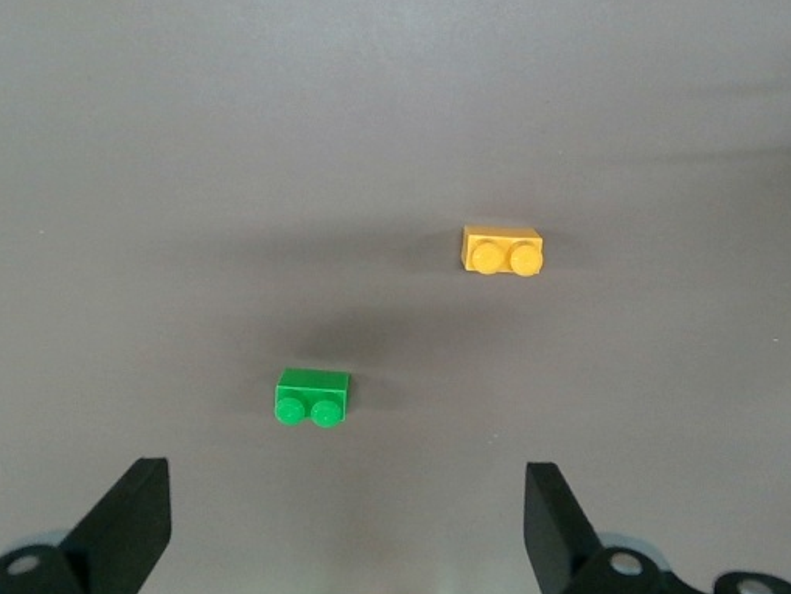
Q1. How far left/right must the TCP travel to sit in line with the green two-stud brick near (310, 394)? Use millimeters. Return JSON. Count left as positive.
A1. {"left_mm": 60}

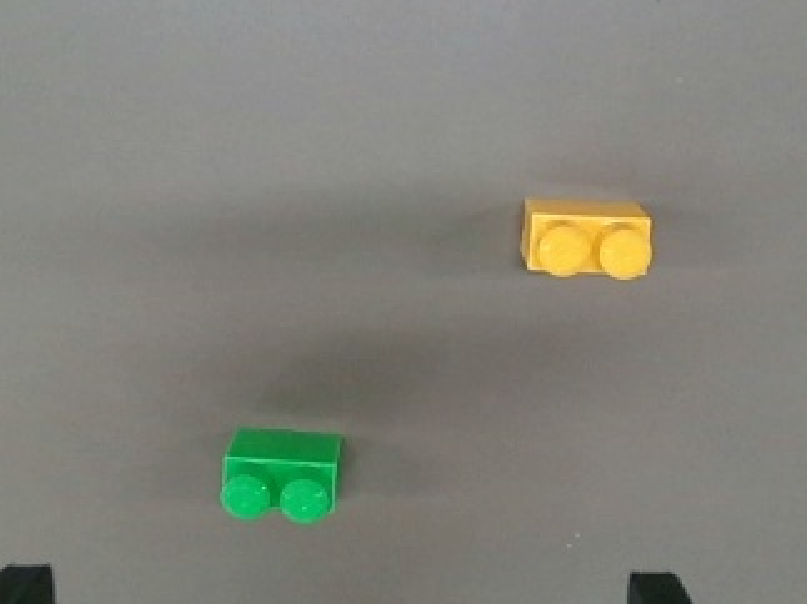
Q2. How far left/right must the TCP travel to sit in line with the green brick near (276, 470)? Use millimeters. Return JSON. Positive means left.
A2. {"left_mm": 62}

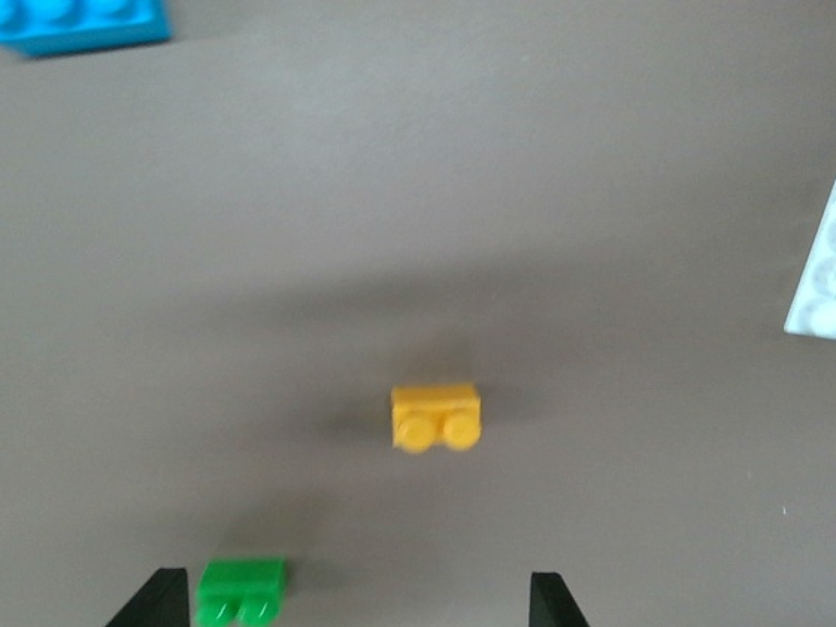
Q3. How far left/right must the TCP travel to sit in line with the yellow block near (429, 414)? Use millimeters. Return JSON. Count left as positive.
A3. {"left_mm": -31}

